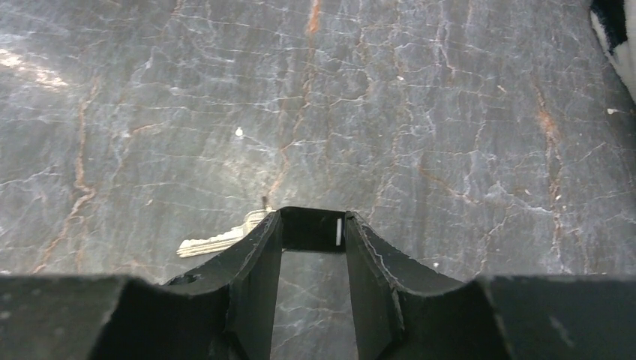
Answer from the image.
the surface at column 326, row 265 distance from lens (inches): 6.7
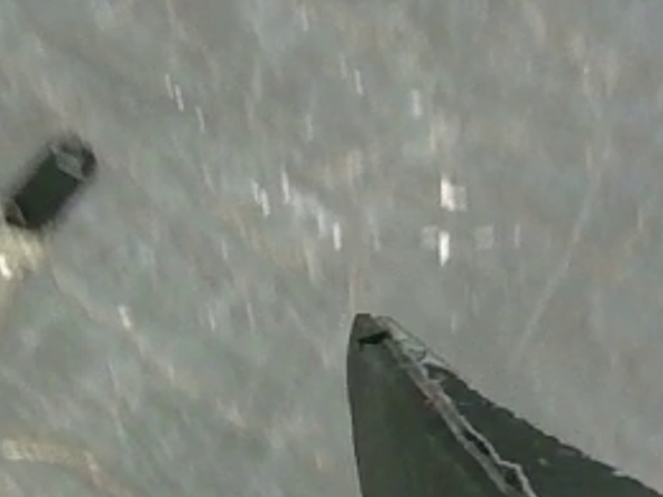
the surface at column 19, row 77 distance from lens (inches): 17.7
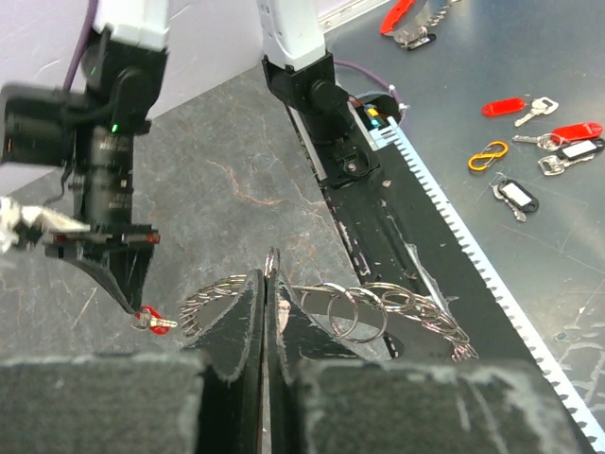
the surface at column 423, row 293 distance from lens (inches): 17.4
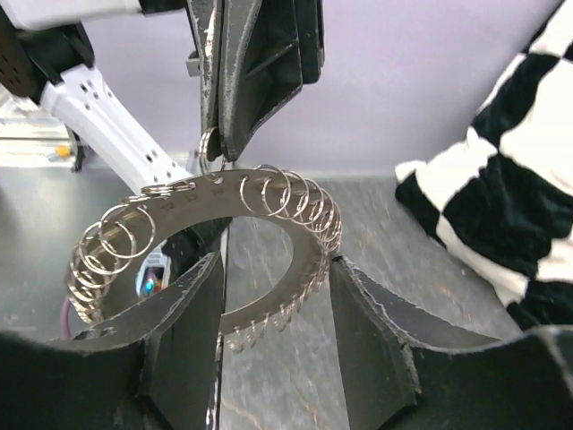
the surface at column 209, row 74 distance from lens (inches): 6.1
